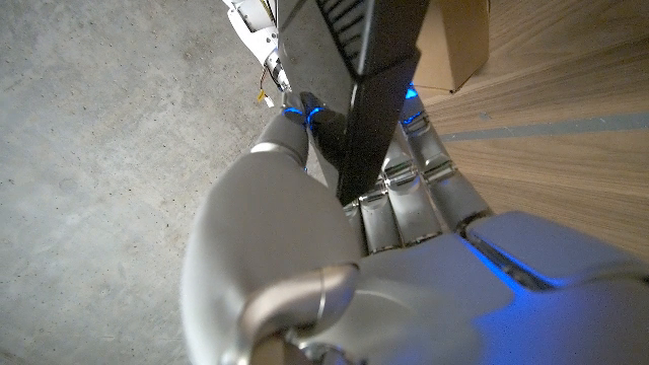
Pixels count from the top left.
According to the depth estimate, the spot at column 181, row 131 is 80 centimeters from the camera.
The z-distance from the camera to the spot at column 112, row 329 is 84 centimeters.
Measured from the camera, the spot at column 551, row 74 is 24 centimeters away.
